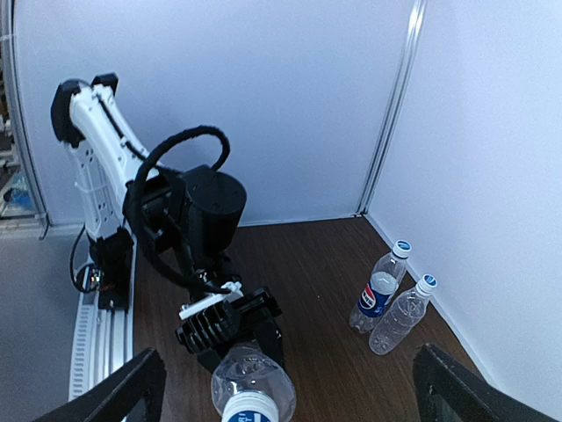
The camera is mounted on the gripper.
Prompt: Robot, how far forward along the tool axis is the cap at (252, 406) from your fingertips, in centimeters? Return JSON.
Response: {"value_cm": 1.8}

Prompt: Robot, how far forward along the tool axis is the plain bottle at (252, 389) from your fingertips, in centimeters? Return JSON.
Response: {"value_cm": 3.8}

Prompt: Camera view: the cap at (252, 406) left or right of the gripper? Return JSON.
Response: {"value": "left"}

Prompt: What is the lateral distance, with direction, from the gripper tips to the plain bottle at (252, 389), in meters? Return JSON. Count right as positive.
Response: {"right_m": -0.022}

